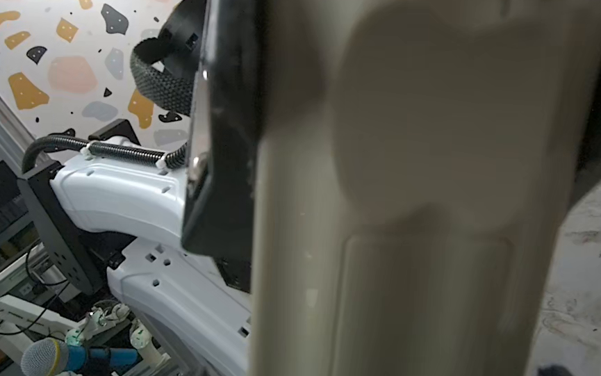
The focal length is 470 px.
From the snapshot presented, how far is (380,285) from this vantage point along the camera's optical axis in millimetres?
69

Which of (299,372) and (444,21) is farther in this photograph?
(299,372)

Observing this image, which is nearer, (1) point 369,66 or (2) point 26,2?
(1) point 369,66

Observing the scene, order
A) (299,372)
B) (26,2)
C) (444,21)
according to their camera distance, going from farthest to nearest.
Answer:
1. (26,2)
2. (299,372)
3. (444,21)

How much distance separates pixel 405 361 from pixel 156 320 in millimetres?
427

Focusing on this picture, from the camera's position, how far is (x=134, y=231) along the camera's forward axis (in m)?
0.42

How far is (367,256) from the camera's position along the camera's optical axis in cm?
6.7

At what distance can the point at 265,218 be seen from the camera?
2.93 inches

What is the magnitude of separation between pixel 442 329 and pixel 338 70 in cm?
4.0

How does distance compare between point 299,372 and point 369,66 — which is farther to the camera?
point 299,372

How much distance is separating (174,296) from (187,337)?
0.126ft

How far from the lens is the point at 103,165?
396 mm

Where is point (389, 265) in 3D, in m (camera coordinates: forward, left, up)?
(0.068, -0.013, -0.010)

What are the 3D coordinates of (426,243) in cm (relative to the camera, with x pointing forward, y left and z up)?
(6.6, -1.8, -0.7)

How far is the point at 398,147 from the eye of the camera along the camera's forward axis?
6.1 cm

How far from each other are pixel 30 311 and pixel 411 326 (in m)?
1.13

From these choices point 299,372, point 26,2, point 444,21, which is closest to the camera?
point 444,21

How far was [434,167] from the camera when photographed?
62mm

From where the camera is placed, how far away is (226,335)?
0.43m

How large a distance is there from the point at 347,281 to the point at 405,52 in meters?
0.03

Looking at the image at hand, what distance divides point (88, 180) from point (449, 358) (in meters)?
0.38

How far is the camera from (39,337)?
1079 millimetres

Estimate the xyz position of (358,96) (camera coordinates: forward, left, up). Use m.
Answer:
(0.059, -0.008, 0.011)
